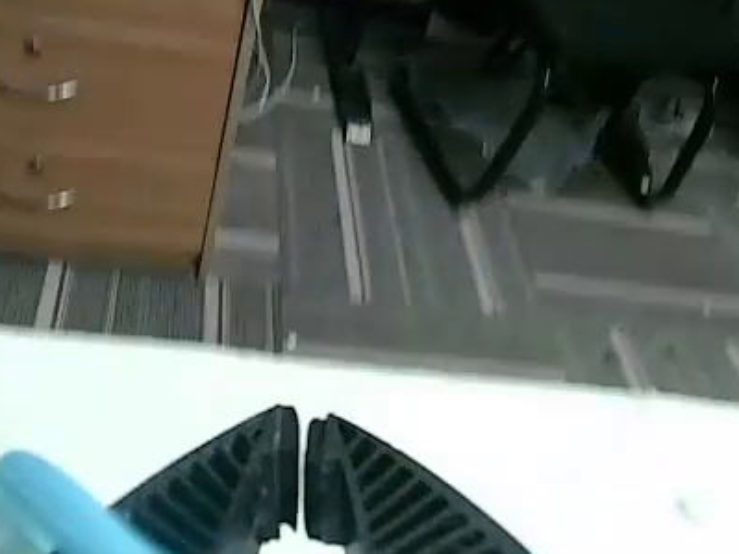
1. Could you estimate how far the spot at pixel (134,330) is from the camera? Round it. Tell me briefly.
The spot at pixel (134,330) appears at a camera distance of 1.31 meters.
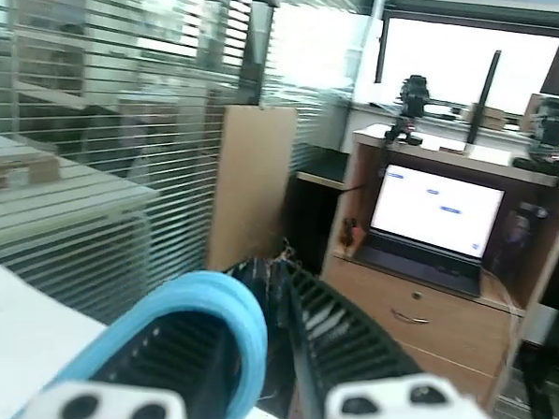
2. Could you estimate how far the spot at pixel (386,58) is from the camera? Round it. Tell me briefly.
The spot at pixel (386,58) appears at a camera distance of 2.27 meters.
